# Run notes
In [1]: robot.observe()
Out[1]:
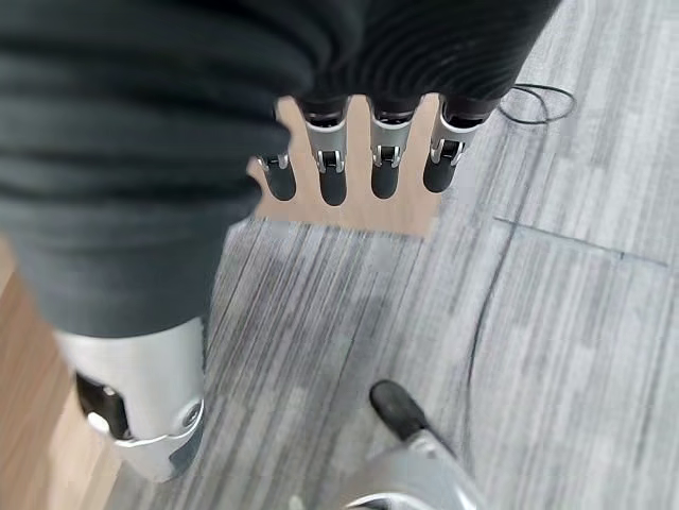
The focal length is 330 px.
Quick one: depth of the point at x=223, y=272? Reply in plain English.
Seen from the camera, the point at x=223, y=272 lies at a depth of 27.2 in.

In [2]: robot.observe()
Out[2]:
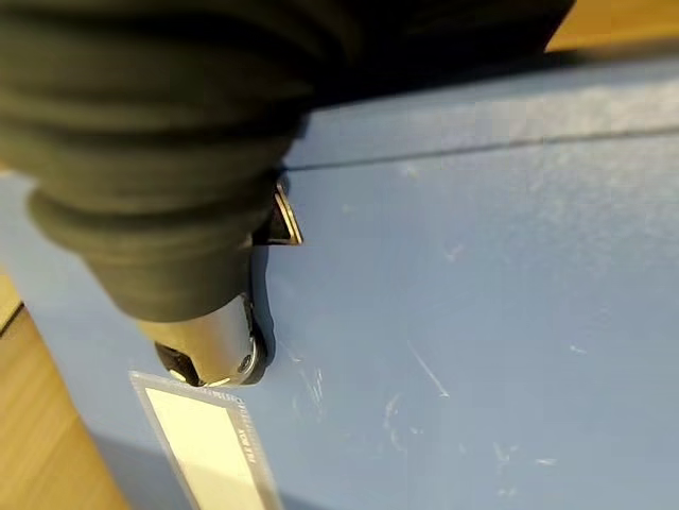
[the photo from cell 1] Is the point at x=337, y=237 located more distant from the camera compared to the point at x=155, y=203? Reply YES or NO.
YES.

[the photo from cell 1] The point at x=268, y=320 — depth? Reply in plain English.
The point at x=268, y=320 lies at roughly 25.9 in from the camera.

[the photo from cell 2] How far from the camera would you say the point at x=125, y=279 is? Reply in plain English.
The range from the camera to the point at x=125, y=279 is 3.0 in.

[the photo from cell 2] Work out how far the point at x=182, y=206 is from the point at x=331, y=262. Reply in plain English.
Going straight from the point at x=182, y=206 to the point at x=331, y=262 covers 1.5 in.

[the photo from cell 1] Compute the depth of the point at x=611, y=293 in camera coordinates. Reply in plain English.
As far as I can tell, the point at x=611, y=293 is 23.1 in from the camera.

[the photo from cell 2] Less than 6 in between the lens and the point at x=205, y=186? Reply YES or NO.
YES.

